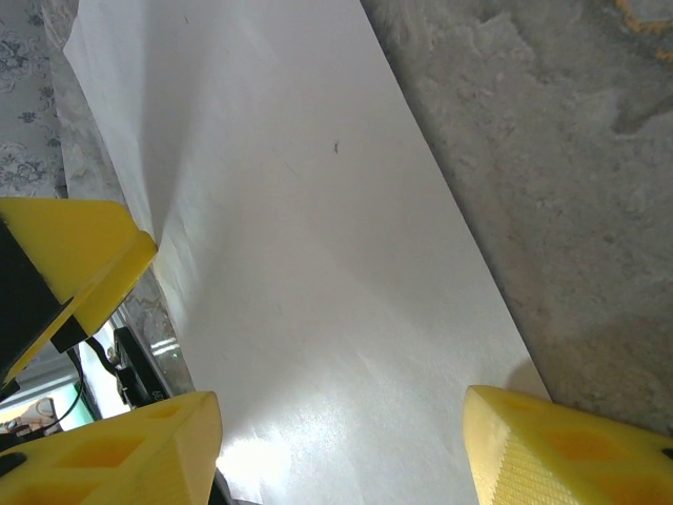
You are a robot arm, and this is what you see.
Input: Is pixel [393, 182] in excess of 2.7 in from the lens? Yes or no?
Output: Yes
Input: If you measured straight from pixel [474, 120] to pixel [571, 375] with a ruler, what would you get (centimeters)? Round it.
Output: 5 cm
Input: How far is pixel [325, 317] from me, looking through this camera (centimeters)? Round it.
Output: 13 cm
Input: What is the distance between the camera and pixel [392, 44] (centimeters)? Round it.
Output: 9 cm
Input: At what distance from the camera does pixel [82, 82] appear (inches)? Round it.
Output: 11 in
